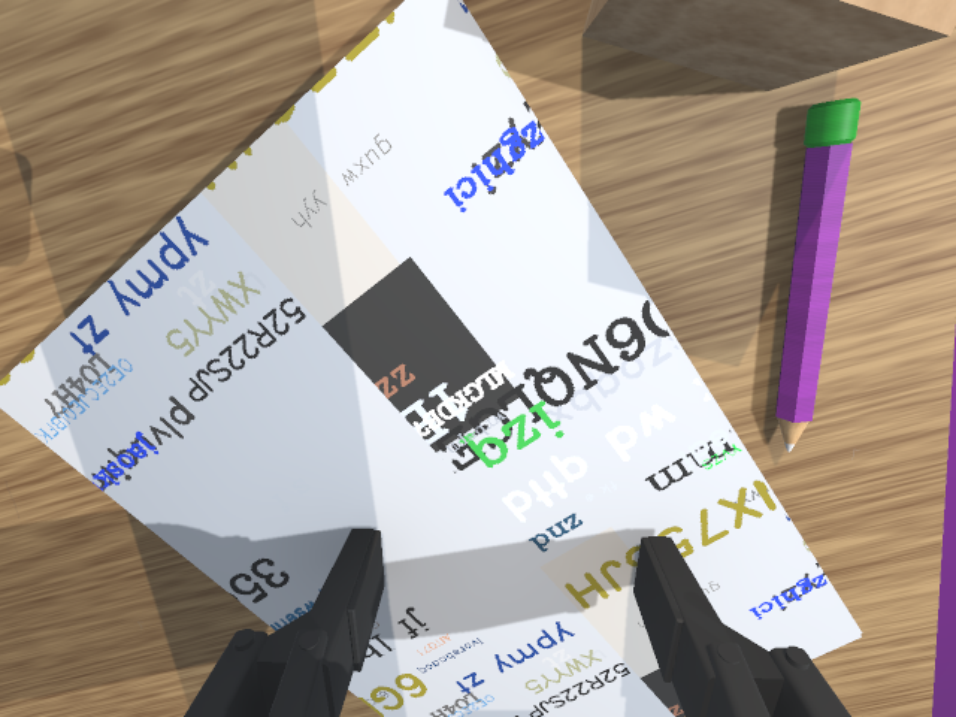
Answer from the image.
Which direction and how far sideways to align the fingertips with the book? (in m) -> 0.025m left.
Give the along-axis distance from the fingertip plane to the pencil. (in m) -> 0.005m.
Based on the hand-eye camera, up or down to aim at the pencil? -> Up.
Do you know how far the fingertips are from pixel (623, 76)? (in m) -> 0.138m.
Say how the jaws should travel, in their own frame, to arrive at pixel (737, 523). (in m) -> 0.071m right; 0.012m up; 0.005m forward.
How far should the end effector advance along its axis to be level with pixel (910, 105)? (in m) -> 0.015m.
